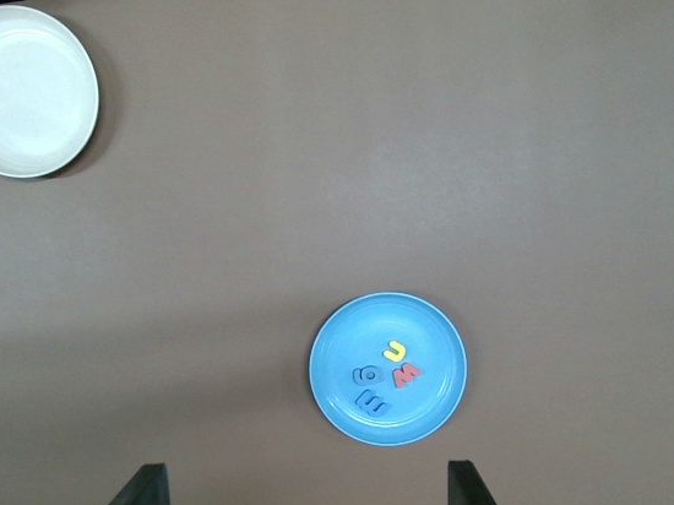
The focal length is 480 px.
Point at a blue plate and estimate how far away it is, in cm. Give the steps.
Pixel: (389, 368)
Opposite edges: (310, 369), (467, 369)
Size in the image = 467 - 310 = 157 px
Real size ≈ 19.8 cm
Distance from the camera = focal length * real size / size in the image = 480 * 19.8 / 157 = 60.5 cm
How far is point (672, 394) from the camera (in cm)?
61.8
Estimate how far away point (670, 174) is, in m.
0.587
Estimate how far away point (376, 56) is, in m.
0.577
